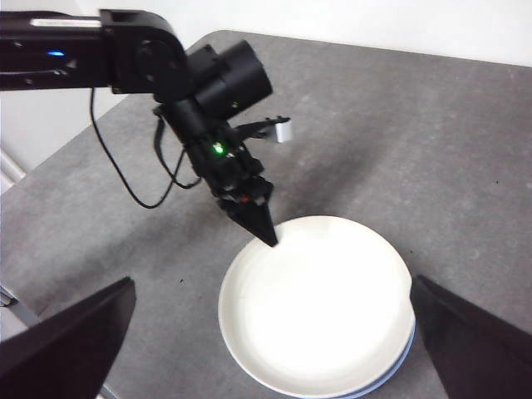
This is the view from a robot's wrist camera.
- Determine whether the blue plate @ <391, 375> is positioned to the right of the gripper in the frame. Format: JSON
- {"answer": true}
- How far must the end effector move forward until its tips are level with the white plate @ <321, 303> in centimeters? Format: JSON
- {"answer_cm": 25.3}
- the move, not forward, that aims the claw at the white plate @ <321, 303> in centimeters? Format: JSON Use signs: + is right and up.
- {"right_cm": 5.5, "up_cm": -19.7}
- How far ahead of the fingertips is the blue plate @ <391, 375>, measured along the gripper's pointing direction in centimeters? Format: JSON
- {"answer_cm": 16.9}
